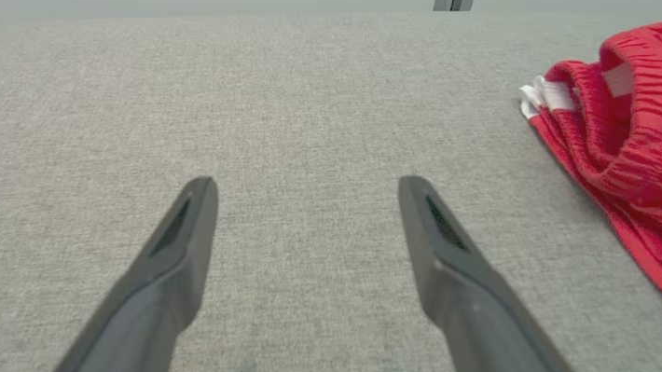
viewer distance to point (189, 280): 8.2 cm
distance from camera to point (81, 263): 17.6 cm
estimated 3D distance, point (199, 167) to point (236, 320): 8.0 cm
additional distance point (403, 8) beyond point (199, 167): 43.4 cm
point (365, 299) to point (189, 280) dist: 10.0 cm
point (624, 197) distance from point (403, 8): 52.2 cm
